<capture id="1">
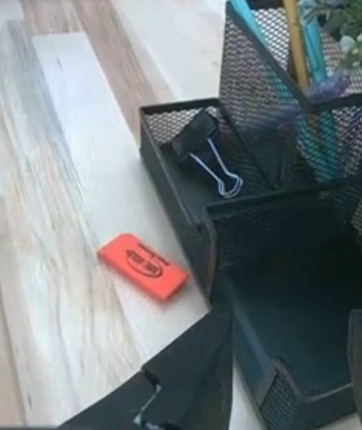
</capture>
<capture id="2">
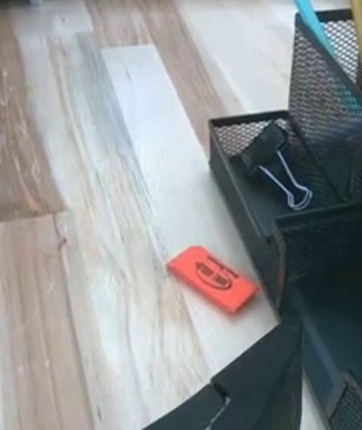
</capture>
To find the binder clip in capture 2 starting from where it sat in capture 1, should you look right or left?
right
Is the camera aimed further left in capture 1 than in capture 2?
no
